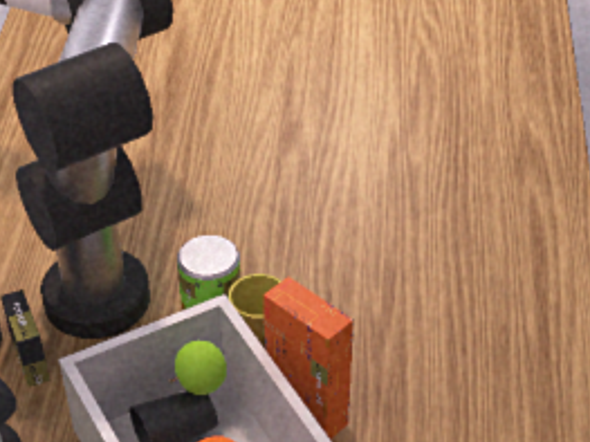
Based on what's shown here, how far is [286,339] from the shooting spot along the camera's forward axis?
4.340 ft

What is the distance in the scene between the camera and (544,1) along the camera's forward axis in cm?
202.9

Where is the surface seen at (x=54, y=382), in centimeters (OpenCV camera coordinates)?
(-28.4, 19.1, 144.5)

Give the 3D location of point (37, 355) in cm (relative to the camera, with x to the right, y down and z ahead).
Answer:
(-29.8, 15.5, 141.1)

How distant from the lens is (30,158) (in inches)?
68.89

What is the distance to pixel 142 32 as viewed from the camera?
5.097 feet

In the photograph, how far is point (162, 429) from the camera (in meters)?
1.318

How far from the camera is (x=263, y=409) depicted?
136.1 centimetres

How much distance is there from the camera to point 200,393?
1335 millimetres

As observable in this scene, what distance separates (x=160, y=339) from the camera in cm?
135.9

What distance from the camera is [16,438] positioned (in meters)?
1.341

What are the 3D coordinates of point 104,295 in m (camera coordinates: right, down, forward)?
(-0.231, 0.089, 1.486)
